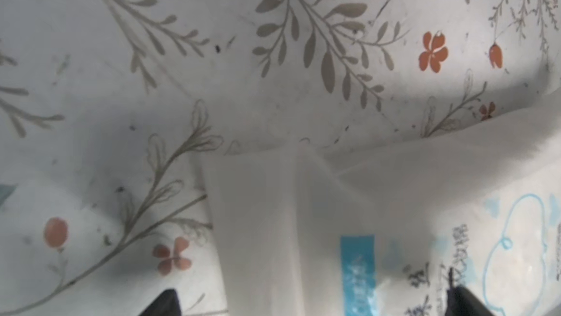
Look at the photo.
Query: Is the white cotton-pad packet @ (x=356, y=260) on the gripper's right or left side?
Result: right
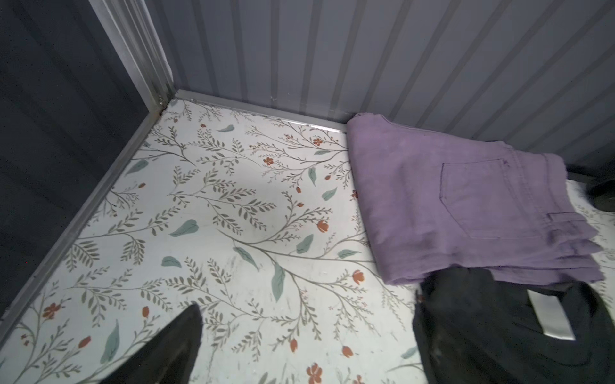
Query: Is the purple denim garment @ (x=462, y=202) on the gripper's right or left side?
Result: right
